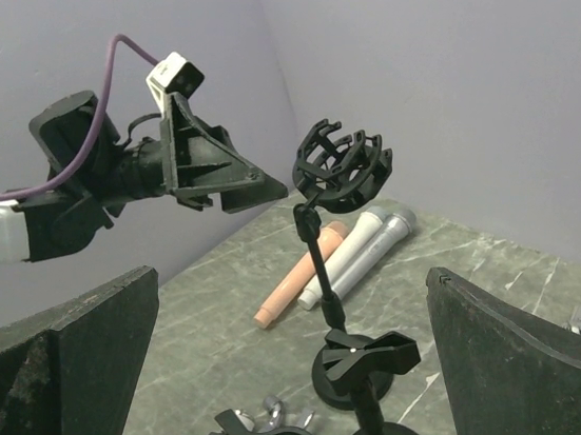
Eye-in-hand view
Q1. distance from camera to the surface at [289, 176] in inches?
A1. approx. 41.9 in

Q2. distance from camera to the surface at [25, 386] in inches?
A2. approx. 3.3 in

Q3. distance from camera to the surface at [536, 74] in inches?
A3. approx. 22.1 in

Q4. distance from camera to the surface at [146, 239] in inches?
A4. approx. 34.2 in

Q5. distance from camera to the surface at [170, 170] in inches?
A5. approx. 16.6 in

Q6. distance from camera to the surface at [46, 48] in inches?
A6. approx. 26.8 in

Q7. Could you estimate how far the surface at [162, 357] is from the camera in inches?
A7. approx. 28.8 in

